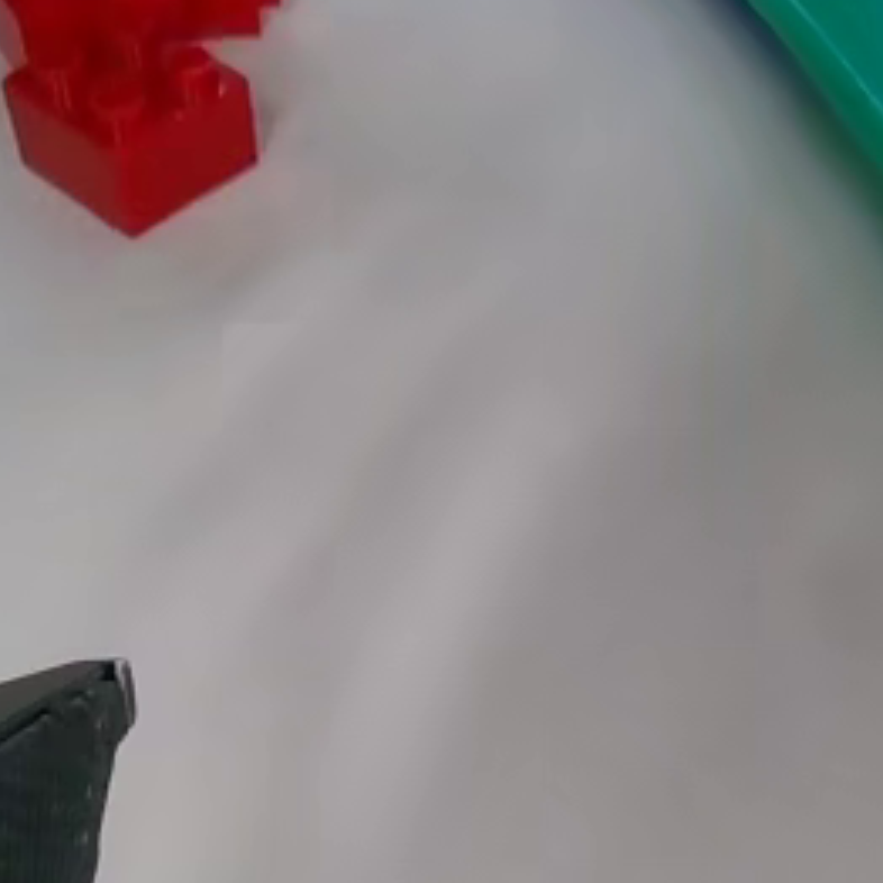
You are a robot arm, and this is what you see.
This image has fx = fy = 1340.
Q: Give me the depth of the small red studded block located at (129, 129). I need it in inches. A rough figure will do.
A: 9 inches
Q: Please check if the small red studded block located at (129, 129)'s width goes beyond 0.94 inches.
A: Yes
